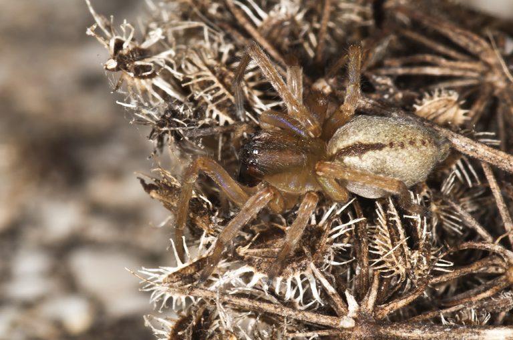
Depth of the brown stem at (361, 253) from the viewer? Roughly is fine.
1 inch

